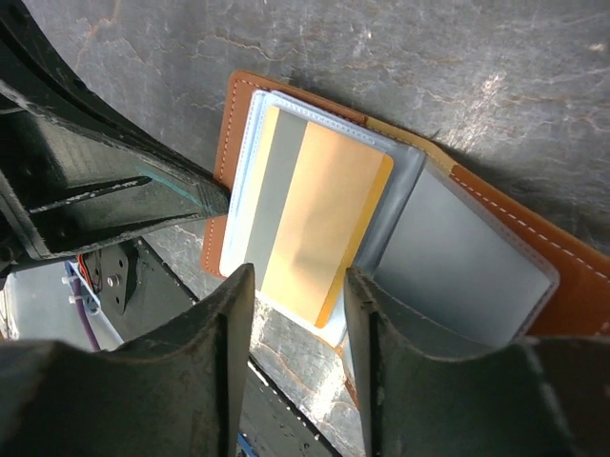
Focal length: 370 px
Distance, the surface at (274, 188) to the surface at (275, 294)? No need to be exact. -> About 5 centimetres
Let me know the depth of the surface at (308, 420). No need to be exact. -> About 20 centimetres
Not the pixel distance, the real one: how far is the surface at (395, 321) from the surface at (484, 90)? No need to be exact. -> About 8 centimetres
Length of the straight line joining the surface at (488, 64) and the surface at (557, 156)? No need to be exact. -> About 3 centimetres
